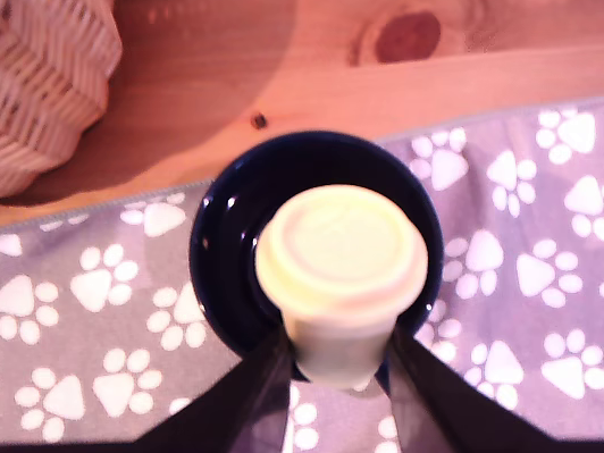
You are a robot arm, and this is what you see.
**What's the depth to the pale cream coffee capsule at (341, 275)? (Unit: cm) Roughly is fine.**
9 cm from the camera.

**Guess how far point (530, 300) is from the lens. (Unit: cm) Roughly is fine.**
25 cm.

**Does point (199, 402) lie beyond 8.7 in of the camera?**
No

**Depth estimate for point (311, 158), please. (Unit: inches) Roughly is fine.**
It's roughly 8 in from the lens.

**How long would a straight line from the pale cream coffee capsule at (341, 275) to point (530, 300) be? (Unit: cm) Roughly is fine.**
approx 18 cm

